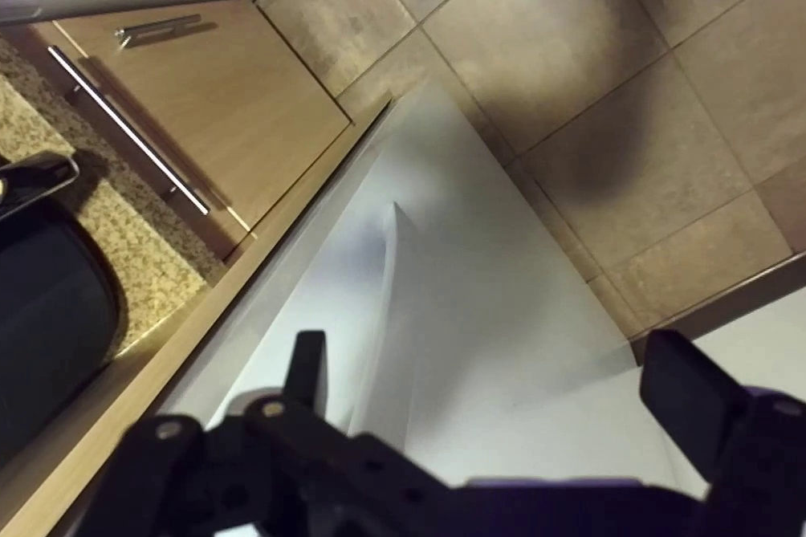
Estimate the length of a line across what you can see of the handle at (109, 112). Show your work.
Real span ≈ 21.4 cm
Edge pixels: (48, 47), (205, 215)
Span in the image = √((205 - 48)² + (215 - 47)²) = 230 px
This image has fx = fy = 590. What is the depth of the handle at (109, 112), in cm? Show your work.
Depth = focal length × real span / span in the image = 590 × 21.4 / 230 = 54.9 cm
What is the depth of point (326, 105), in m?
1.103
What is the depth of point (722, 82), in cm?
103.6
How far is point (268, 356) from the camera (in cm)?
32.8
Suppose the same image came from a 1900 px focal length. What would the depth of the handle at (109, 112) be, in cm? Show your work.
Depth = focal length × real span / span in the image = 1900 × 21.4 / 230 = 176.8 cm
